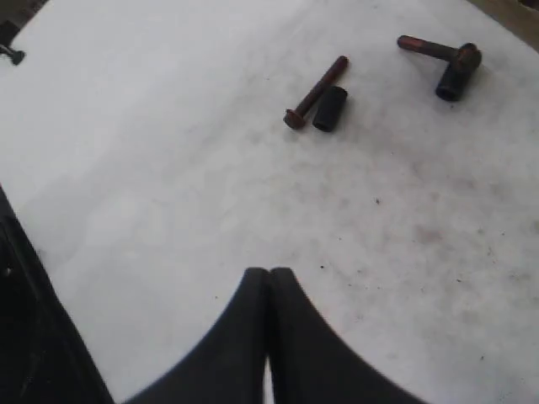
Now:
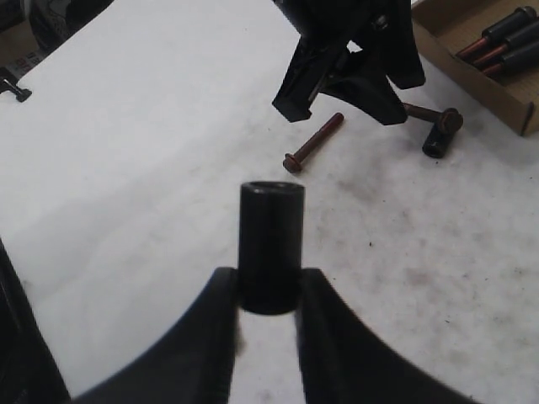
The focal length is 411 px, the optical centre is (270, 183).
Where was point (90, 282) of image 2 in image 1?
[100, 248]
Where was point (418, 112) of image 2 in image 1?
[431, 49]
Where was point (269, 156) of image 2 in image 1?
[269, 109]
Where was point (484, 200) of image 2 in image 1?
[503, 147]
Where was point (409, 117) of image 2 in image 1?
[421, 55]
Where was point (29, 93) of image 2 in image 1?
[23, 54]
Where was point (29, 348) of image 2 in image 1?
[47, 315]
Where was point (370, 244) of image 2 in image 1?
[378, 201]
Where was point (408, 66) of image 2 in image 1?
out of view
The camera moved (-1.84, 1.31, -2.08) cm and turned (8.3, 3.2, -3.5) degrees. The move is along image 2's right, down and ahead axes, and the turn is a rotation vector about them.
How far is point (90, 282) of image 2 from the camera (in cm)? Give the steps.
In image 1: (100, 248)
Lens distortion: small
Without the rotation = (100, 248) rotated by (-8.3, -3.2, 3.5) degrees = (60, 301)
Shift in x = 60 - 90 = -30 px
Pixels from centre = 60 - 270 = -210 px
Depth = (focal length * move right - pixels from centre * move ahead) / shift = (411 * (-1.84) - (-210) * (-2.08)) / (-30) = (-756.24 - 436.8) / (-30) = -1193.04 / (-30) = 39.8 cm
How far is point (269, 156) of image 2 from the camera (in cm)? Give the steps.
In image 1: (269, 109)
Lens distortion: small
Without the rotation = (269, 109) rotated by (-8.3, -3.2, 3.5) degrees = (249, 169)
Shift in x = 249 - 269 = -20 px
Pixels from centre = 249 - 270 = -21 px
Depth = (focal length * move right - pixels from centre * move ahead) / shift = (411 * (-1.84) - (-21) * (-2.08)) / (-20) = (-756.24 - 43.68) / (-20) = -799.92 / (-20) = 40.0 cm
